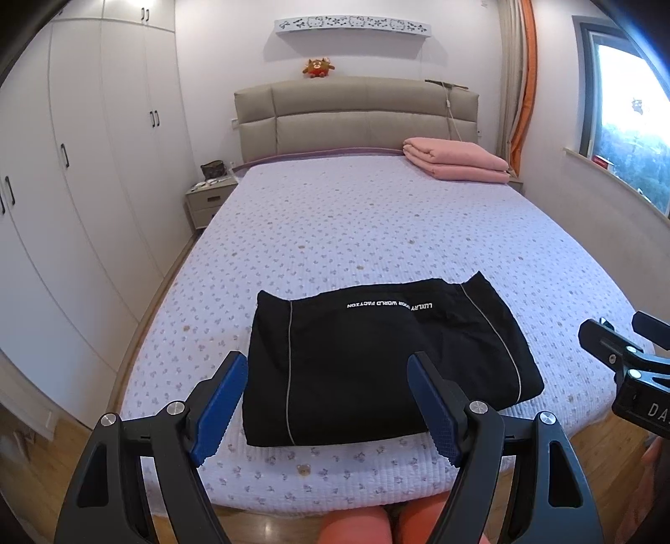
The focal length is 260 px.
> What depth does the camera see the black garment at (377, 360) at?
0.44 m.
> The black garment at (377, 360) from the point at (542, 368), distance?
The distance is about 0.42 m.
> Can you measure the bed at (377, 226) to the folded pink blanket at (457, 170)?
They're about 0.89 m apart.
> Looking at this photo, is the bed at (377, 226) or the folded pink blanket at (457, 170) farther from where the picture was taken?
Farther: the folded pink blanket
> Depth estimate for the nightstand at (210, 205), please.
Depth: 1.87 m.
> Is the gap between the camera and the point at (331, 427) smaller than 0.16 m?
No.
